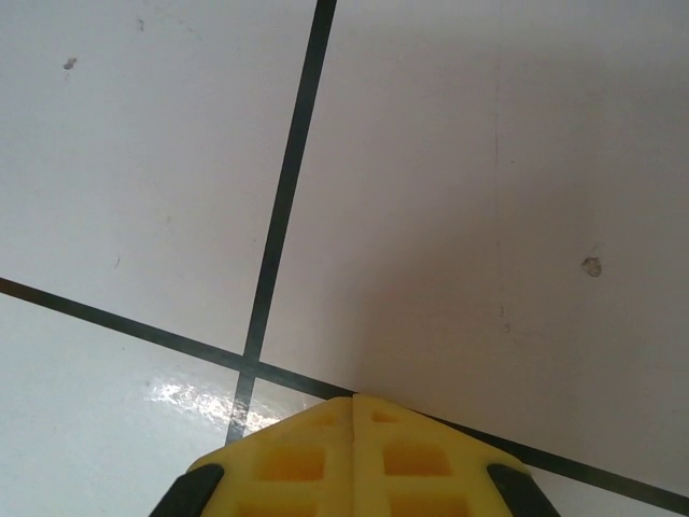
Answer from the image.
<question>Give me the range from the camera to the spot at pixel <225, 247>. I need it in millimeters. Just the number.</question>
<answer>94</answer>
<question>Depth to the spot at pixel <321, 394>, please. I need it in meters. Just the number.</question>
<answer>0.10</answer>
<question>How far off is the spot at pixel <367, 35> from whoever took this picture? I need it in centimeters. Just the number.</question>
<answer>8</answer>
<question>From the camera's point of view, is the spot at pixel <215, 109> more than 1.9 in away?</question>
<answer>Yes</answer>
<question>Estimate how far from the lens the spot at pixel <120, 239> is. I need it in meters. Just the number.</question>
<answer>0.10</answer>
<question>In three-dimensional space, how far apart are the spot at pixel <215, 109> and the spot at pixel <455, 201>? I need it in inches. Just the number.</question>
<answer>2</answer>
